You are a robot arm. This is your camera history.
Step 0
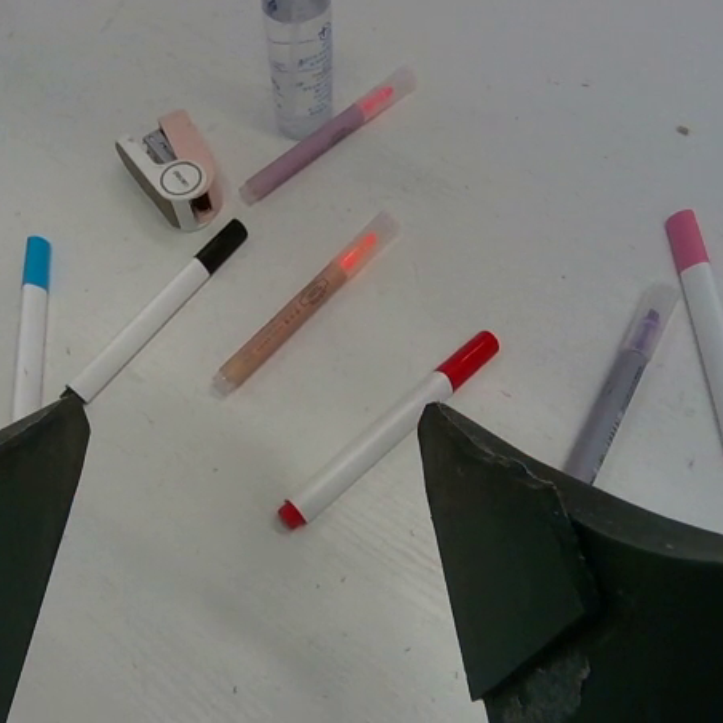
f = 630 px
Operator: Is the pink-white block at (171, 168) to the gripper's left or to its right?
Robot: left
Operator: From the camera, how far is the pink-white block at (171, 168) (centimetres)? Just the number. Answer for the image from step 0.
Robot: 31.4
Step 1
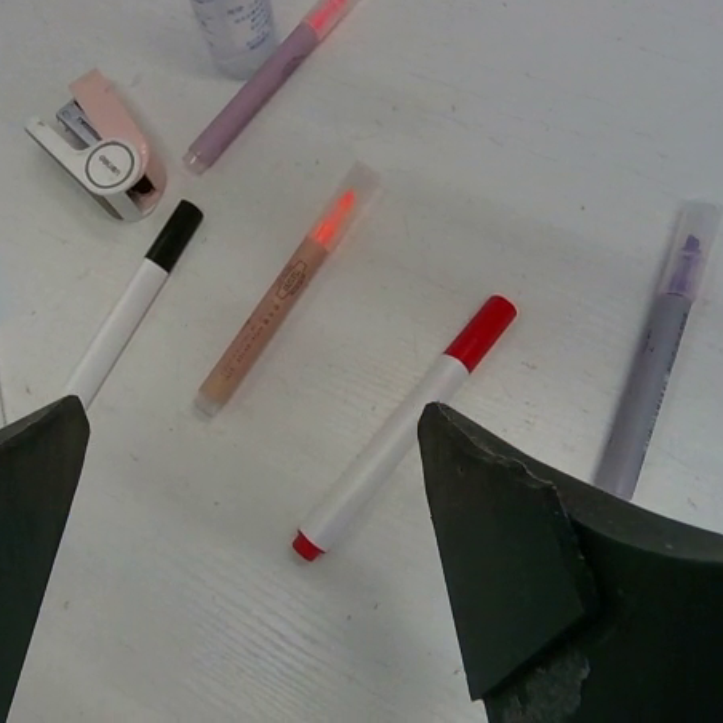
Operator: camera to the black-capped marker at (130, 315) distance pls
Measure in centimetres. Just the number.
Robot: 26.3
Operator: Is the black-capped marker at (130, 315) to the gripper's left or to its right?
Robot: left
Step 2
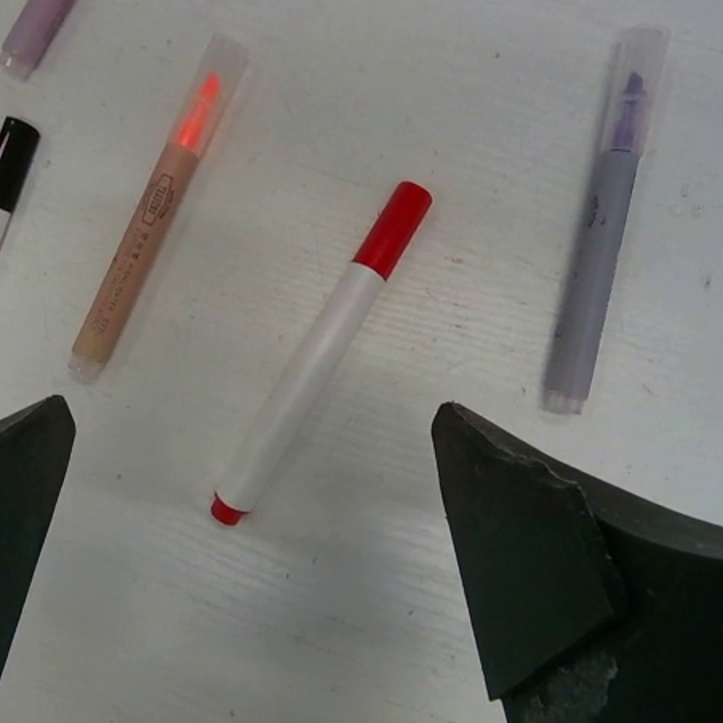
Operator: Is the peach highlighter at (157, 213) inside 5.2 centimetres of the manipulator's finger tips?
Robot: No.
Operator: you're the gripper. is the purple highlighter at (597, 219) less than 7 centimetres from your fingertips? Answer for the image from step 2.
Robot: No.
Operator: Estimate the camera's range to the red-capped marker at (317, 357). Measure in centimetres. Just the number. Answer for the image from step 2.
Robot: 20.0
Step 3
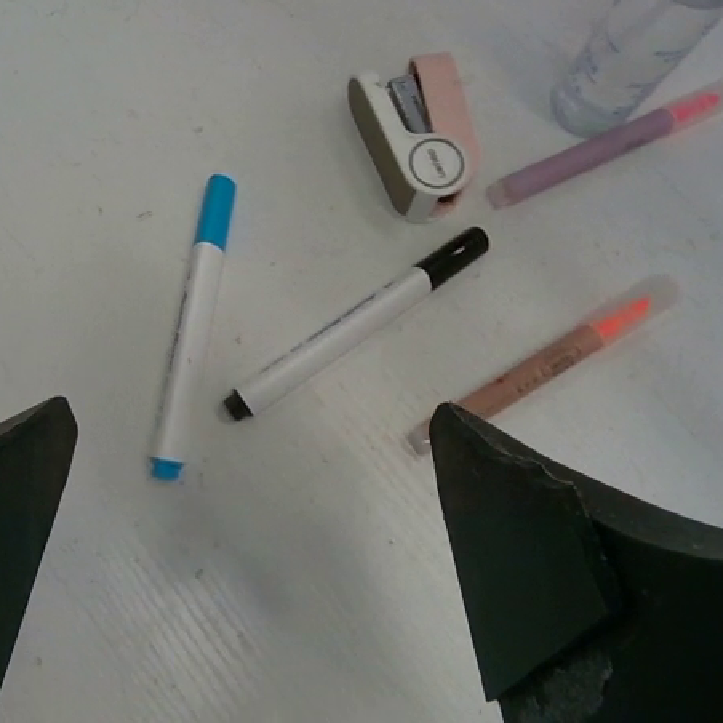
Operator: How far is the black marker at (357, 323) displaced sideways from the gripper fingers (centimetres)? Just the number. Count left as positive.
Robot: -3.7
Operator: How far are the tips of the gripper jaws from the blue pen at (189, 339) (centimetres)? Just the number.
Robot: 10.0
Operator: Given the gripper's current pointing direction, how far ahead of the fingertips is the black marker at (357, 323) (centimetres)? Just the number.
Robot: 8.1
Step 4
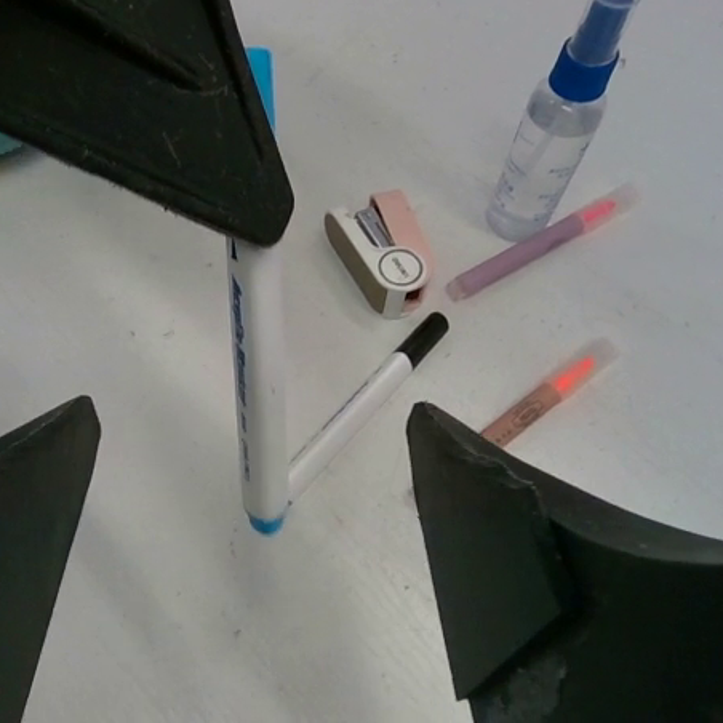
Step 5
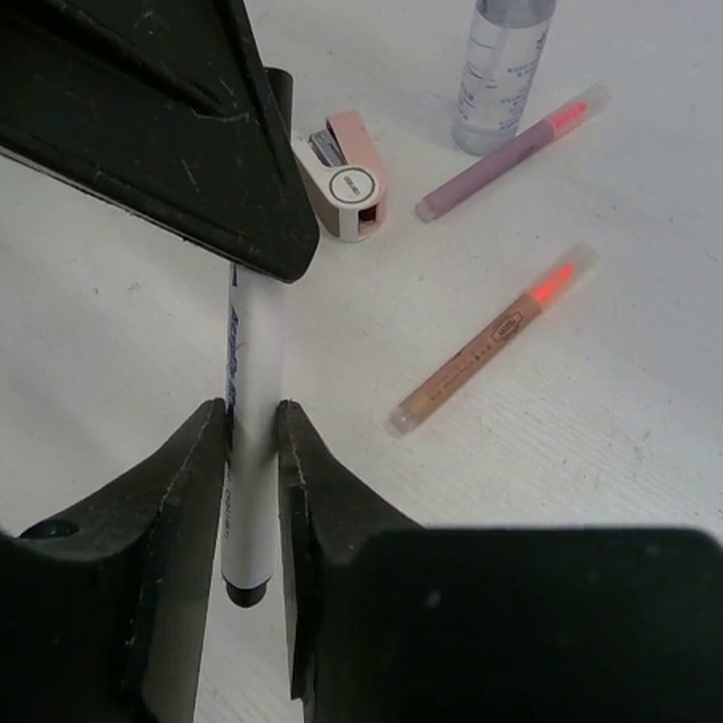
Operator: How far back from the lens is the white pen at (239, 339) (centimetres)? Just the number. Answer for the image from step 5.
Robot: 14.0
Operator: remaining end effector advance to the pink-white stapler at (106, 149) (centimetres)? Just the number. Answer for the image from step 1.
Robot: 14.4
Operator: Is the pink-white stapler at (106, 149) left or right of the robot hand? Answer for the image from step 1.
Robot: left
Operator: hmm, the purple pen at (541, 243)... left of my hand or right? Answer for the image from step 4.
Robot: right
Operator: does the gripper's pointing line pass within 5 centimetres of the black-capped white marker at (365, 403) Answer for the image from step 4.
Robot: No.
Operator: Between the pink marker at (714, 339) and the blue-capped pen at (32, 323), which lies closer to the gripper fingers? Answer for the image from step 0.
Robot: blue-capped pen
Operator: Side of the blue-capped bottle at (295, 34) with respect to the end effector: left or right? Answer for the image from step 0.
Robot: right
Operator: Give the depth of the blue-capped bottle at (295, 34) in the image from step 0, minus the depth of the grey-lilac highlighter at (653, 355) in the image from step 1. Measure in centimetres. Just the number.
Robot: 6.1
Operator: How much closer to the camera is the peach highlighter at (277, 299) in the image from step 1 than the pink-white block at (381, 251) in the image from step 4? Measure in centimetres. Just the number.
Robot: 5.3
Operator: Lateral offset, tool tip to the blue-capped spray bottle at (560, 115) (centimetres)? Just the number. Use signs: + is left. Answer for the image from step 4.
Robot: -12.5
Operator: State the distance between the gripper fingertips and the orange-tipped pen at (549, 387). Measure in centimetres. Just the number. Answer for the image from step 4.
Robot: 18.9
